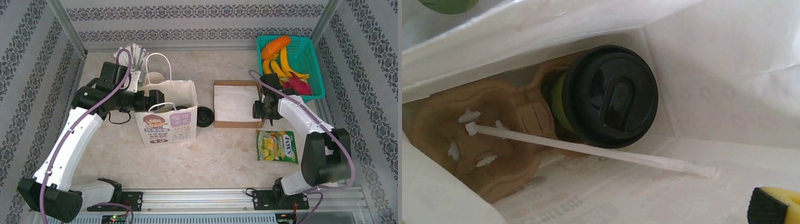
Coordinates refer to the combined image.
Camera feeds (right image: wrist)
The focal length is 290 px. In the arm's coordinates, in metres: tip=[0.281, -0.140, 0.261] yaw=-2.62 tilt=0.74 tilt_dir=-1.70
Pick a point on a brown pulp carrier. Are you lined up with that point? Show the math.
Brown pulp carrier: at (477, 137)
Where the gripper would land if it went straight down: (495, 148)
Gap right in the image: about -0.017 m
Gap up in the image: about 0.011 m
Image right, in the arm's axes = (cos(yaw), sin(yaw)) = (cos(-2.62), sin(-2.62)) = (-0.867, -0.498)
Image up, in the arm's axes = (-sin(yaw), cos(yaw)) = (0.498, -0.867)
Move = gap right * image right + gap up * image up = -0.017 * (-0.867, -0.498) + 0.011 * (0.498, -0.867) = (0.020, -0.001) m
Target = tip + move = (0.281, -0.140) + (0.020, -0.001) = (0.301, -0.141) m
Distance to move = sqrt(0.020^2 + (-0.001)^2) = 0.02002 m
Lined up (within 0.02 m)? 0.02002 >= 0.02, so no
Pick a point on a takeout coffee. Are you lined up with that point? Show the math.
Takeout coffee: at (606, 97)
Where the gripper would land if it went straight down: (495, 148)
Gap right in the image: about 0.065 m
Gap up in the image: about 0.047 m
Image right, in the arm's axes = (cos(yaw), sin(yaw)) = (cos(-2.62), sin(-2.62)) = (-0.867, -0.498)
Image up, in the arm's axes = (-sin(yaw), cos(yaw)) = (0.498, -0.867)
Move = gap right * image right + gap up * image up = 0.065 * (-0.867, -0.498) + 0.047 * (0.498, -0.867) = (-0.033, -0.073) m
Target = tip + move = (0.281, -0.140) + (-0.033, -0.073) = (0.248, -0.213) m
Distance to move = sqrt((-0.033)^2 + (-0.073)^2) = 0.080 m
Lined up (within 0.02 m)? 0.080 >= 0.02, so no
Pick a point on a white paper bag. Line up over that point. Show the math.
White paper bag: at (731, 37)
Where the gripper would land if it went straight down: (495, 148)
Gap right in the image: about 0.125 m
Gap up in the image: about 0.086 m
Image right, in the arm's axes = (cos(yaw), sin(yaw)) = (cos(-2.62), sin(-2.62)) = (-0.867, -0.498)
Image up, in the arm's axes = (-sin(yaw), cos(yaw)) = (0.498, -0.867)
Move = gap right * image right + gap up * image up = 0.125 * (-0.867, -0.498) + 0.086 * (0.498, -0.867) = (-0.066, -0.137) m
Target = tip + move = (0.281, -0.140) + (-0.066, -0.137) = (0.215, -0.277) m
Distance to move = sqrt((-0.066)^2 + (-0.137)^2) = 0.152 m
Lined up to begin with (within 0.02 m)? 0.152 >= 0.02, so no
